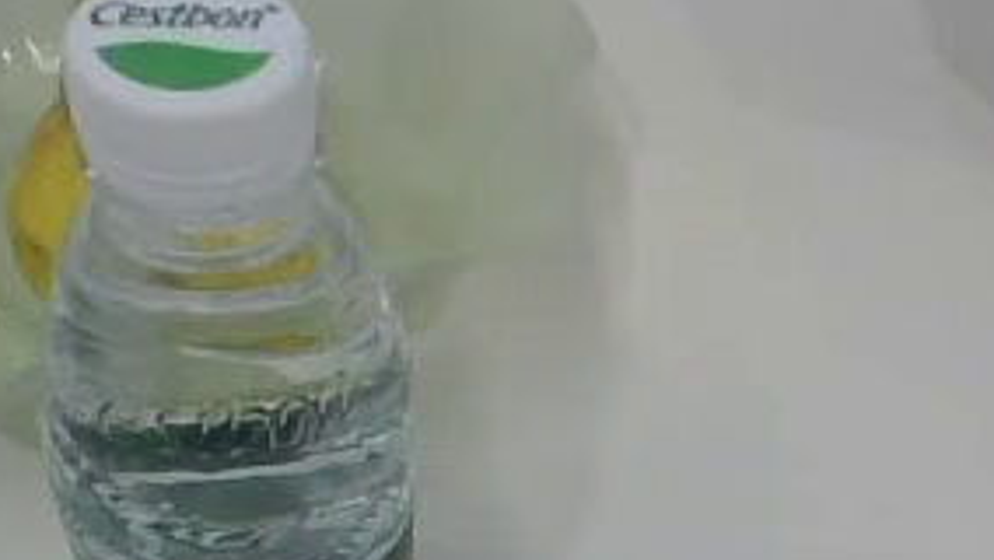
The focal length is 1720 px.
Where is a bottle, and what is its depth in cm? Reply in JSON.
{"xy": [243, 414], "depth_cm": 25.7}
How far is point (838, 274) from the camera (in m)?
0.472
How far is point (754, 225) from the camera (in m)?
0.481
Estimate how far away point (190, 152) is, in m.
0.223
